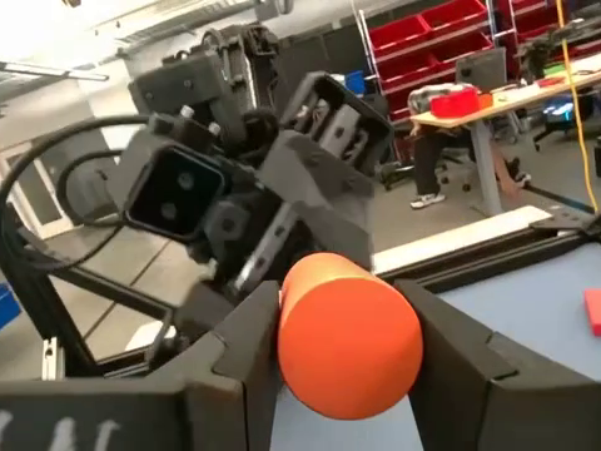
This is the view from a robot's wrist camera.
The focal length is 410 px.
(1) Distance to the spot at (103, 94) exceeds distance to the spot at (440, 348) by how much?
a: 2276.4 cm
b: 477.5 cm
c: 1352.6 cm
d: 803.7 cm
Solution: b
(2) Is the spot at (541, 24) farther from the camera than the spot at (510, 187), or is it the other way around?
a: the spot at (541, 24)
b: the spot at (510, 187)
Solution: a
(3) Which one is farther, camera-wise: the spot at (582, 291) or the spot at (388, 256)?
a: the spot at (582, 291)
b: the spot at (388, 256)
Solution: b
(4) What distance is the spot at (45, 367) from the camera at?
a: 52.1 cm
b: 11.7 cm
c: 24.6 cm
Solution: a
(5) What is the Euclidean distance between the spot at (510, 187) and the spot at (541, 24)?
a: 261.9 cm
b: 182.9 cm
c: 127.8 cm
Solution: b
